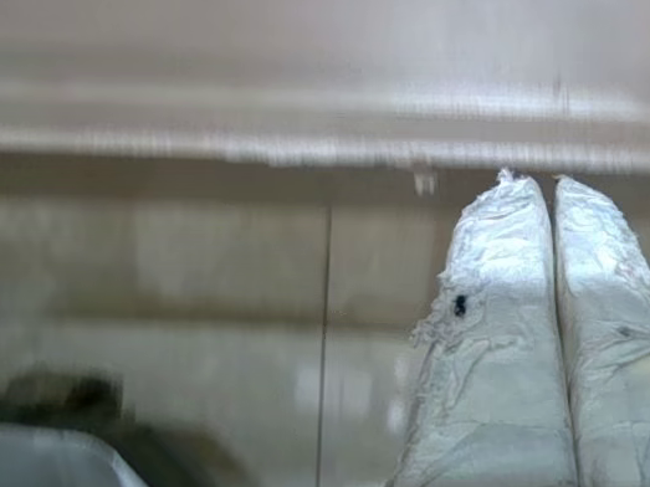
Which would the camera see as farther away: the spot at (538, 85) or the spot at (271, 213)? The spot at (271, 213)
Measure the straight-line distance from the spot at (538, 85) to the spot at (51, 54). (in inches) Approx. 10.4 inches
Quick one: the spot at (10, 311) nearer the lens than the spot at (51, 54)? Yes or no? No
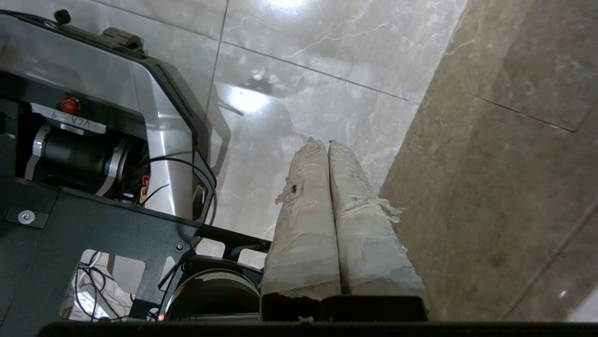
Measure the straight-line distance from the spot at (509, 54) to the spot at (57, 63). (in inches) Approx. 31.3 inches
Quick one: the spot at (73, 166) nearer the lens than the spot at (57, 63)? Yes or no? No
